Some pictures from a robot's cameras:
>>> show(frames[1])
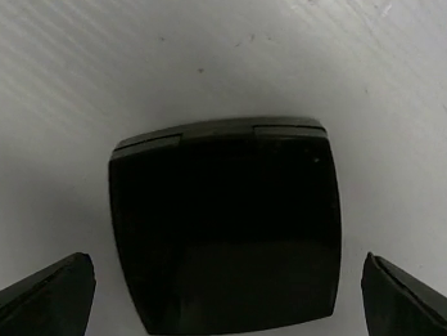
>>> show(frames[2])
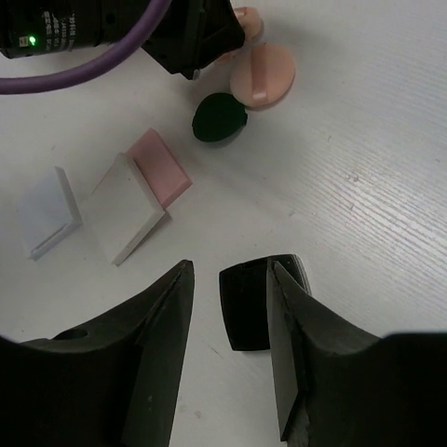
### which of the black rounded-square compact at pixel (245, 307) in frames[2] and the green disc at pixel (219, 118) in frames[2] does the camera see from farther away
Of the black rounded-square compact at pixel (245, 307) in frames[2] and the green disc at pixel (219, 118) in frames[2], the one with the larger depth is the green disc.

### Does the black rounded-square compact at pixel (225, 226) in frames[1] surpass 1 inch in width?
Yes.

